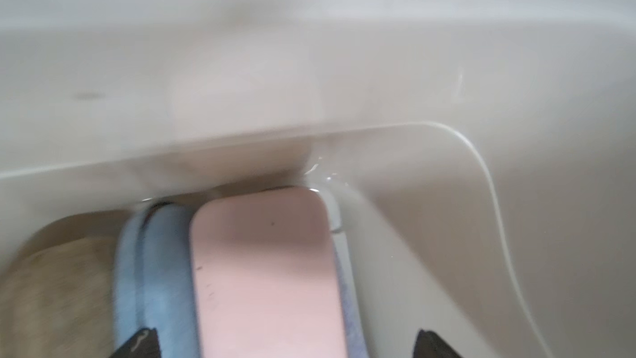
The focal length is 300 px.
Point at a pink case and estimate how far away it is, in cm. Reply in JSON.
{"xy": [269, 298], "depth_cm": 13.9}
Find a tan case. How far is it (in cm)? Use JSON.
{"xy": [53, 289], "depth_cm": 12.6}
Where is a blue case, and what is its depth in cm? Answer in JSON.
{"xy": [157, 275], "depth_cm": 13.1}
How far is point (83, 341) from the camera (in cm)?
12.6
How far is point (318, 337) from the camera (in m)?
0.142
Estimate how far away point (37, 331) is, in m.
0.119
